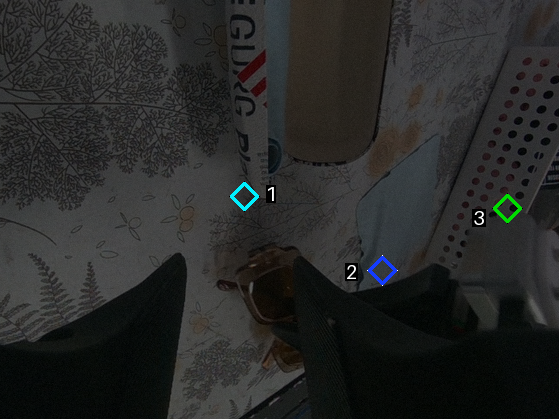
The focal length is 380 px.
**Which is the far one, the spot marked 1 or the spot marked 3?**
the spot marked 3

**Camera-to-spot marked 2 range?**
17.0 in

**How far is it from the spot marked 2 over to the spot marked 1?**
9.8 in

